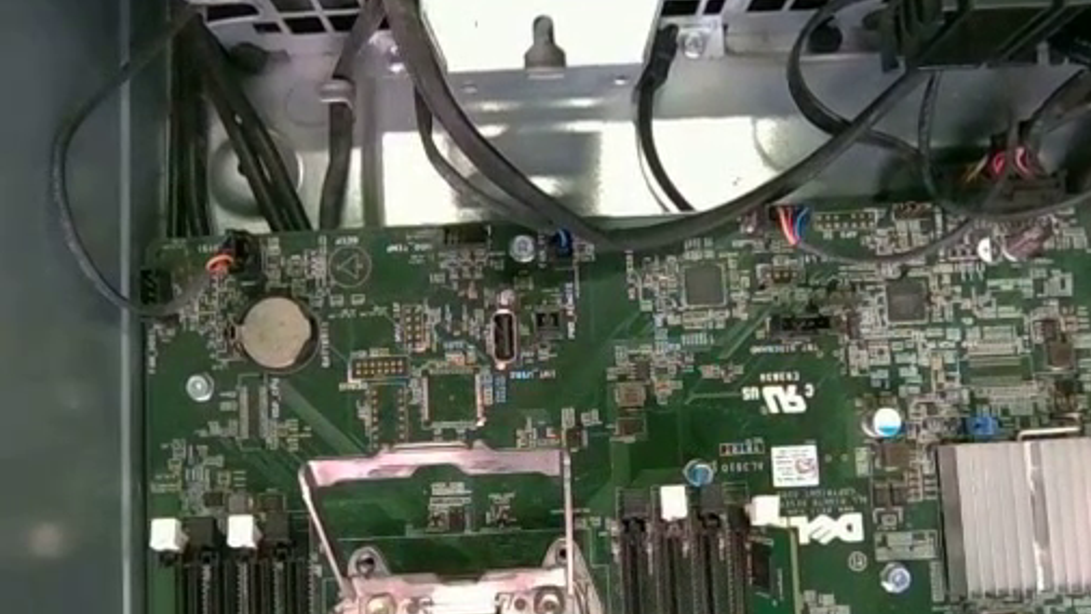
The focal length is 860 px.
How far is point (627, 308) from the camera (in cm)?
24.7
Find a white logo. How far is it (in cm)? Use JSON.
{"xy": [845, 528], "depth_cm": 24.1}
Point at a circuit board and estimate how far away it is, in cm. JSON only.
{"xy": [731, 368], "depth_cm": 24.6}
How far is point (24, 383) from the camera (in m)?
0.195
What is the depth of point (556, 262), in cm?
24.8
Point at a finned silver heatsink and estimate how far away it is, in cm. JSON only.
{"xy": [1033, 517], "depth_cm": 23.1}
